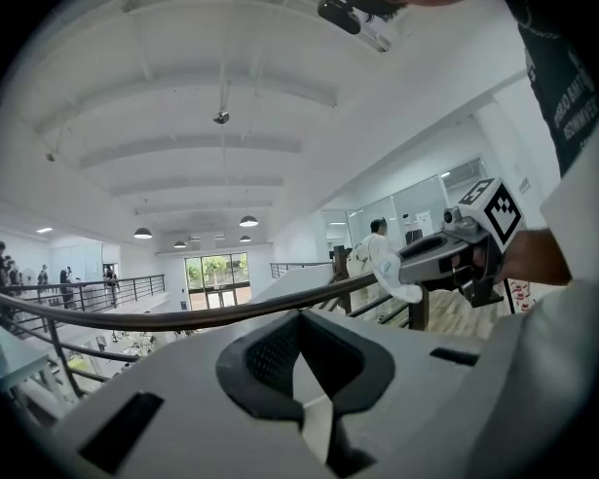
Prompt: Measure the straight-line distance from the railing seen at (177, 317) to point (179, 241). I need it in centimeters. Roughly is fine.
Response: approx. 715 centimeters

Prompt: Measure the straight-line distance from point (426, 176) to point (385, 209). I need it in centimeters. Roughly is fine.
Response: approx. 138 centimeters

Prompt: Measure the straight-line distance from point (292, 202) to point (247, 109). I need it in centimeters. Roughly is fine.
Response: approx. 263 centimeters

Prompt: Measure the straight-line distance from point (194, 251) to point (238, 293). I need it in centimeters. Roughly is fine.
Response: approx. 296 centimeters

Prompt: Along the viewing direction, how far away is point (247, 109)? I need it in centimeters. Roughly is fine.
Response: approx. 206 centimeters

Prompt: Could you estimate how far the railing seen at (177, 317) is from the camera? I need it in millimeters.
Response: approx. 487 millimeters

